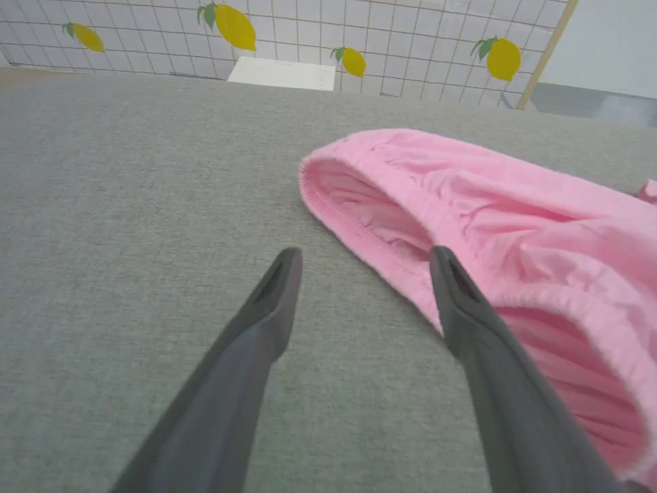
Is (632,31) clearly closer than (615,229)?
No

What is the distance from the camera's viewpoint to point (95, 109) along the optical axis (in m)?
0.270

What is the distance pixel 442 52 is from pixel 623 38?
541 mm

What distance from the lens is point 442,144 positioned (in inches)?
7.33

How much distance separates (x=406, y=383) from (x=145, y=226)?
164mm

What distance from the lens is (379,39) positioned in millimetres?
688

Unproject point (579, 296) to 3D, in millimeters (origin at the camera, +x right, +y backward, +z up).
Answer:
(96, -120, -19)

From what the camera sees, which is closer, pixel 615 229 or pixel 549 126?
pixel 615 229

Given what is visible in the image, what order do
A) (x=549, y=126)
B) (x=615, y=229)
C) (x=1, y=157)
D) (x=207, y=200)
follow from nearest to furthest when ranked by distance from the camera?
(x=615, y=229) < (x=207, y=200) < (x=1, y=157) < (x=549, y=126)

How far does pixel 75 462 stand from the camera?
132mm

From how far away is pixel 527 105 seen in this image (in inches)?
32.25

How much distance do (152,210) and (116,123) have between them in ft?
0.346

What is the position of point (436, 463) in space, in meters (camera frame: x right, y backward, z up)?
(0.043, -0.132, -0.087)

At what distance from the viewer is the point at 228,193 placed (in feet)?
0.694

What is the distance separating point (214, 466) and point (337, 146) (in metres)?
0.152

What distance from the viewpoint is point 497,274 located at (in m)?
0.158

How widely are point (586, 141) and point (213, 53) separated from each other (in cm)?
76.3

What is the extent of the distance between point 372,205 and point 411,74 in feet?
2.272

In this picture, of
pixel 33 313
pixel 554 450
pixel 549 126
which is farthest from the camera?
pixel 549 126

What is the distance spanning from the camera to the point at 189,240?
0.623 feet

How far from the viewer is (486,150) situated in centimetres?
18.9

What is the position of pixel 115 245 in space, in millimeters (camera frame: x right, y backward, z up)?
(-116, -188, 1)

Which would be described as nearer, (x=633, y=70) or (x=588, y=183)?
(x=588, y=183)
